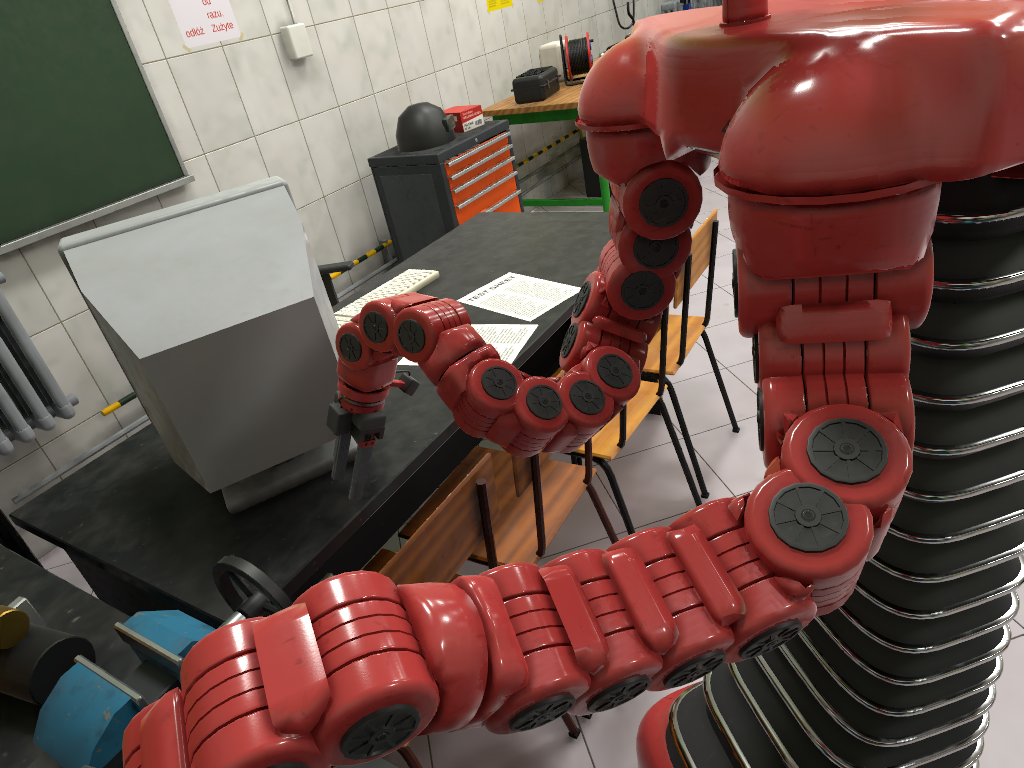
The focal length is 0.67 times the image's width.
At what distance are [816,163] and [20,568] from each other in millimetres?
1227

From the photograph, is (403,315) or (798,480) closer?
(798,480)

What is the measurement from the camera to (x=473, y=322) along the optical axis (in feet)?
5.885

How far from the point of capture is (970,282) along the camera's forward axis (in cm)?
61.1

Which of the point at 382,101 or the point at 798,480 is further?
the point at 382,101

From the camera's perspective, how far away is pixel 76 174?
97.24 inches

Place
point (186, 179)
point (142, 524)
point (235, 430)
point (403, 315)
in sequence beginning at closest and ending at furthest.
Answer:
point (403, 315)
point (235, 430)
point (142, 524)
point (186, 179)

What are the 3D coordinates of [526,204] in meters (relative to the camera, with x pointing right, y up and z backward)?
(0.095, 1.180, -4.536)

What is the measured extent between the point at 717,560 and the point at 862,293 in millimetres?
225

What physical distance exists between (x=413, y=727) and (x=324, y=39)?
3.603 metres

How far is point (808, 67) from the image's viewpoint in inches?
18.13

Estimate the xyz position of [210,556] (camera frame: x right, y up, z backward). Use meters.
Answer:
(-0.515, -0.295, -1.179)

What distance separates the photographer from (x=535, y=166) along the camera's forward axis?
5075 millimetres

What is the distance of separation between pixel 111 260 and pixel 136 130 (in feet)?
5.946

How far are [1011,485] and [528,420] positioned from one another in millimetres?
550

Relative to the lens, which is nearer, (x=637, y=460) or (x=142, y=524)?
(x=142, y=524)

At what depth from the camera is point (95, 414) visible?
2.658 meters

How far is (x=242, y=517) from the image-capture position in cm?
125.7

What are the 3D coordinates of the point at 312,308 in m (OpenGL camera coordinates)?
(-0.311, 0.118, -1.076)

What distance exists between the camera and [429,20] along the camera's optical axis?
3933mm

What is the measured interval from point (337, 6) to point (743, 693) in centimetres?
346.8

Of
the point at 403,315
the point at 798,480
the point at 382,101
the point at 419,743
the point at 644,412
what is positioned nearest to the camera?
the point at 798,480

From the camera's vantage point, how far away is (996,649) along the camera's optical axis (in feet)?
2.958
